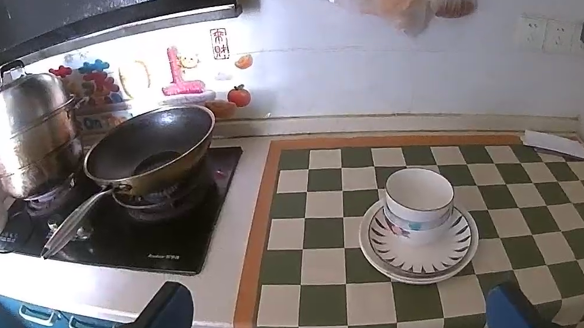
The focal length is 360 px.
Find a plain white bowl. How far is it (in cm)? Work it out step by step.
Pixel: (418, 194)
Opposite edges: (385, 193), (452, 200)
Size in the image = √((452 − 385)² + (200 − 193)²) = 67 px
Actual size ≈ 10.5 cm
Distance from the camera = focal length × actual size / size in the image = 360 × 10.5 / 67 = 56.4 cm
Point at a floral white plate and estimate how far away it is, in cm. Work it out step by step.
Pixel: (401, 261)
Opposite edges: (359, 240), (476, 249)
Size in the image = √((476 − 359)² + (249 − 240)²) = 117 px
Actual size ≈ 19.5 cm
Distance from the camera = focal length × actual size / size in the image = 360 × 19.5 / 117 = 60.0 cm
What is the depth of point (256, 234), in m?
0.645
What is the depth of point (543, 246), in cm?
59.6
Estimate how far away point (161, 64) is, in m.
0.802
